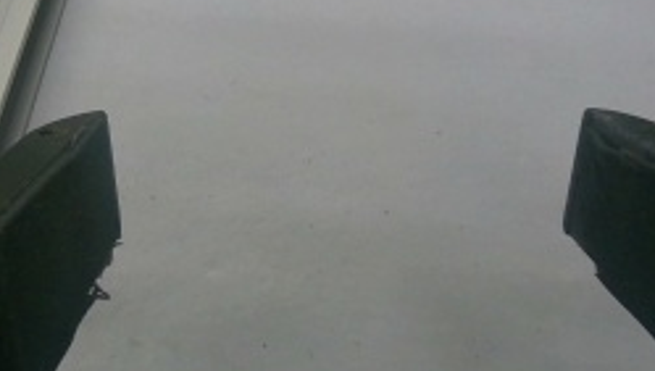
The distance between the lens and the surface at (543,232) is 13.7 cm.
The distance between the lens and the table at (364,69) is 15.4 cm.
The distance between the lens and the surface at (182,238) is 12.9 cm.
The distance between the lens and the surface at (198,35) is 15.5 cm.
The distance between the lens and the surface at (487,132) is 14.8 cm.
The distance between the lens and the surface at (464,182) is 14.1 cm.
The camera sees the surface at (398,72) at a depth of 15.5 cm.
